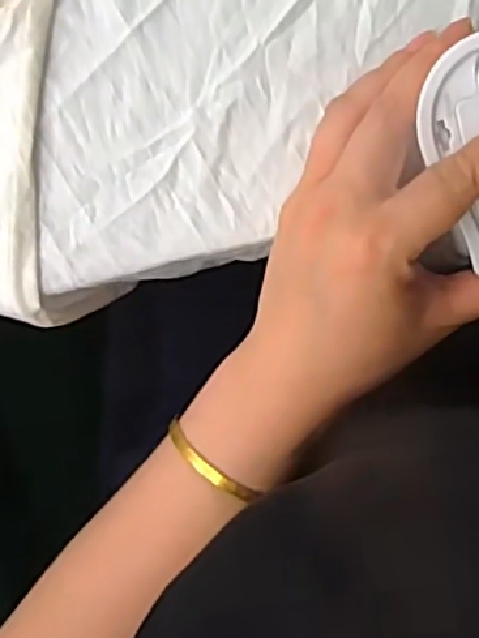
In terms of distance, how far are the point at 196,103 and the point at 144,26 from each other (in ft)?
0.12

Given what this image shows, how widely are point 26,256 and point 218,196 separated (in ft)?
0.29

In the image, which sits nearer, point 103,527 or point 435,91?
point 435,91

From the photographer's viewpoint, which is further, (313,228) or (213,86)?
(213,86)

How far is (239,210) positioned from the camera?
346 mm

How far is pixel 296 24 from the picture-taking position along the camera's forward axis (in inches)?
13.23

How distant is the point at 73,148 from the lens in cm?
34.9

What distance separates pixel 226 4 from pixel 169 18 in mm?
25

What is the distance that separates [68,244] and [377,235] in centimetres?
14.4

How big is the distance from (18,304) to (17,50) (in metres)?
0.11

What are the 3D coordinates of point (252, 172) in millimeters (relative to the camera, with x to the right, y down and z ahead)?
(6, -64, 344)

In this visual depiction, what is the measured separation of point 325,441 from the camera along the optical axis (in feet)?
1.07

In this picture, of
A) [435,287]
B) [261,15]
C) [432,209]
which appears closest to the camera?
[432,209]

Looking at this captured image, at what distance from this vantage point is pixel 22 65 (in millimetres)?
338

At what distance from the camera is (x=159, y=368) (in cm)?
53.1

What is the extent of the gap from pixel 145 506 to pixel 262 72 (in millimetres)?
197

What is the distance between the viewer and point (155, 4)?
33.7 cm

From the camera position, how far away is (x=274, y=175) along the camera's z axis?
1.131 feet

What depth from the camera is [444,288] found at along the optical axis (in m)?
0.30

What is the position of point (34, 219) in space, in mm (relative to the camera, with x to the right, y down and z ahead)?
(-89, -43, 351)

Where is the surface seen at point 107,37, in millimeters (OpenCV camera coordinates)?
(-55, -120, 341)

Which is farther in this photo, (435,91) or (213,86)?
(213,86)

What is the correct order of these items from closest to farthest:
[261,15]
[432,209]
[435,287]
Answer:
[432,209], [435,287], [261,15]
